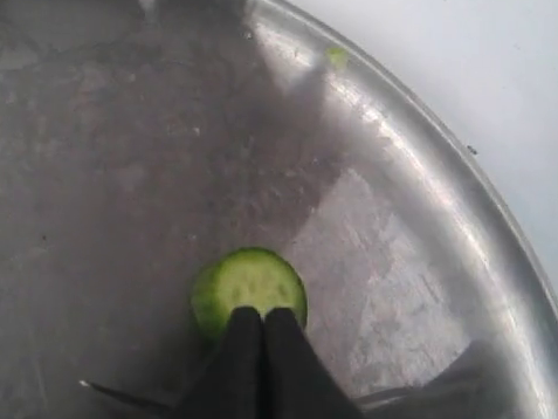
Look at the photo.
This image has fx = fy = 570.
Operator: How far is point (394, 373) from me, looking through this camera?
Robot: 15.9 centimetres.
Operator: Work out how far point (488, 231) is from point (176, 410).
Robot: 13.3 centimetres.
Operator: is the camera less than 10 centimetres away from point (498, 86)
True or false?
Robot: False.
